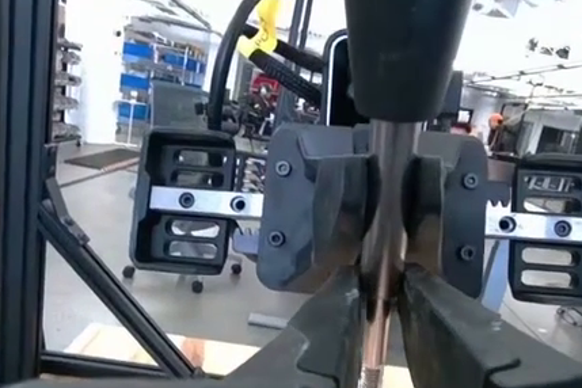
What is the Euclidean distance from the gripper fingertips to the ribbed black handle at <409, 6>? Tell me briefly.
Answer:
The distance separating the ribbed black handle at <409, 6> from the fingertips is 6.5 cm.
